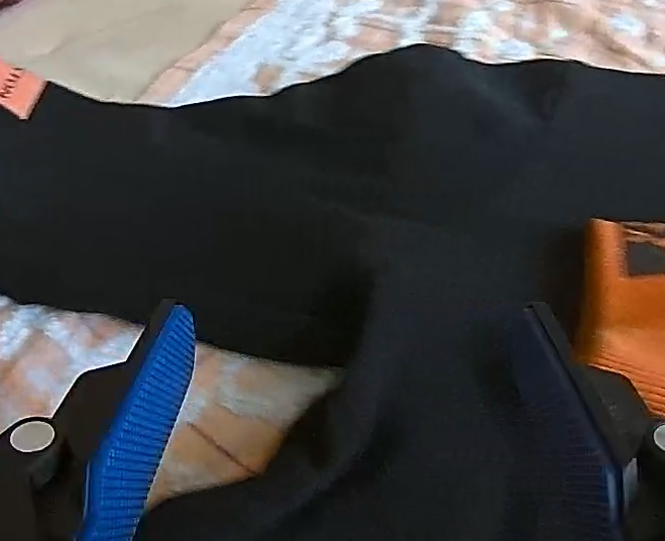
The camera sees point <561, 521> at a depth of 15cm.
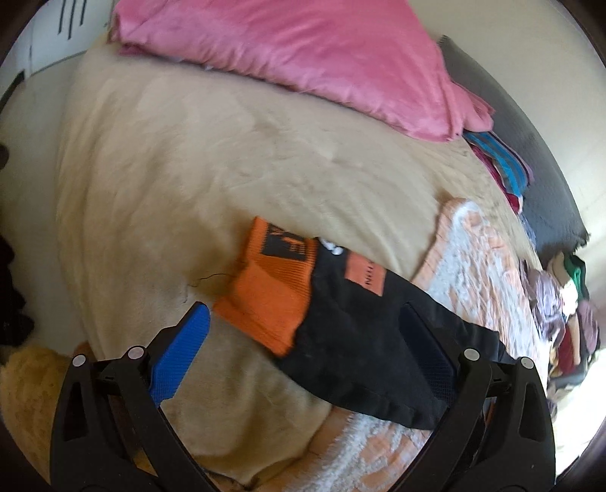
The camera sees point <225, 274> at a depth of 15cm.
